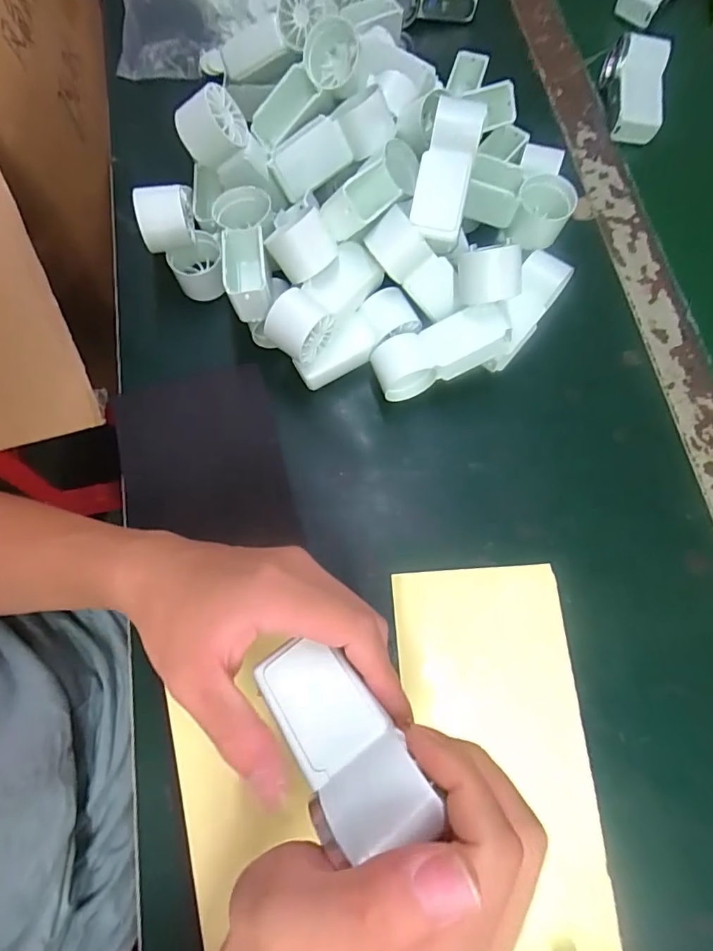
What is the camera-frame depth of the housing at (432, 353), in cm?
33.7
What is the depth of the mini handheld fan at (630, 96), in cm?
44.0
